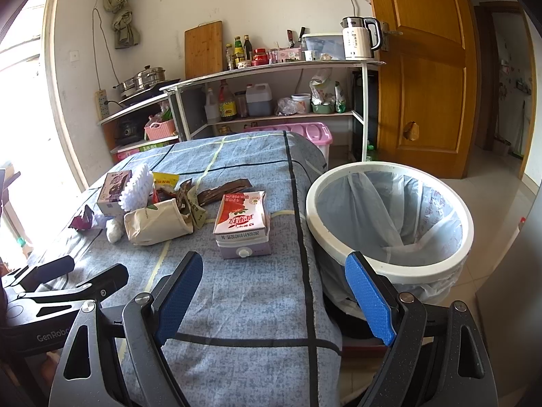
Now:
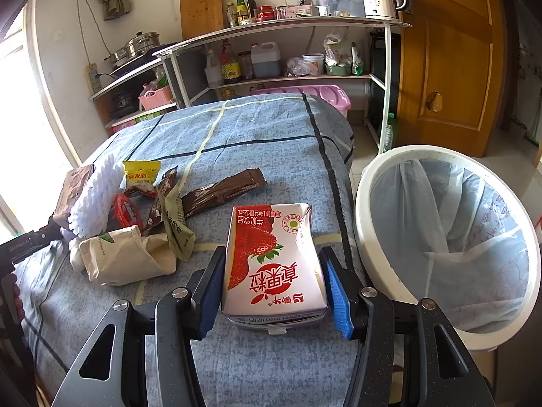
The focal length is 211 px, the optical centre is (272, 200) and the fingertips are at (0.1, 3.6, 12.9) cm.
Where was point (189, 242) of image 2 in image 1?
[202, 216]
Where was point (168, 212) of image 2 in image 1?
[189, 200]
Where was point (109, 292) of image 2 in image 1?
[140, 250]
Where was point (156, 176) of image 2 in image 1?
[175, 184]
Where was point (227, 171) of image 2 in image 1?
[227, 181]
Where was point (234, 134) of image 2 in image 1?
[231, 160]
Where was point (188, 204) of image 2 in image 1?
[201, 199]
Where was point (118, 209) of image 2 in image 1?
[155, 197]
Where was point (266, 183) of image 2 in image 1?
[251, 186]
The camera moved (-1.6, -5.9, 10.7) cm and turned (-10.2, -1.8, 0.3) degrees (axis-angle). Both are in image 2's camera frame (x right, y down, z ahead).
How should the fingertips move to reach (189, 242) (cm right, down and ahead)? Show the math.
Match in image 1: (202, 216)
Lens distortion: small
Corrected for the turn = (202, 216) rotated by (10.2, 1.8, -0.3) degrees = (209, 179)
Parallax in y = 179 - 242 = -63 px
Pixels from centre = 179 - 200 = -21 px
Depth = (focal length × move down - pixels from centre × move ahead) / parallax = (211 × (-5.9) - (-21) × 10.7) / (-63) = (-1244.9 - (-224.7)) / (-63) = -1020.2 / (-63) = 16.2 cm
Right of the camera ≈ -6.8 cm
Down from the camera ≈ 3.5 cm
Offset = (right, down, depth) - fingertips = (-6.8, 3.5, 16.2) - (0.1, 3.6, 12.9) = (-6.9, -0.1, 3.3) cm
Between the fingers? no
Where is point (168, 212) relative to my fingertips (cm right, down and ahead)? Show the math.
Match in image 1: (189, 200)
Lens distortion: small
Corrected for the turn = (189, 200) rotated by (10.2, 1.8, -0.3) degrees = (195, 163)
Parallax in y = 163 - 212 = -49 px
Pixels from centre = 163 - 200 = -37 px
Depth = (focal length × move down - pixels from centre × move ahead) / parallax = (211 × (-5.9) - (-37) × 10.7) / (-49) = (-1244.9 - (-395.9)) / (-49) = -849 / (-49) = 17.3 cm
Right of the camera ≈ -9.3 cm
Down from the camera ≈ 1.1 cm
Offset = (right, down, depth) - fingertips = (-9.3, 1.1, 17.3) - (0.1, 3.6, 12.9) = (-9.4, -2.5, 4.4) cm
Between the fingers? no
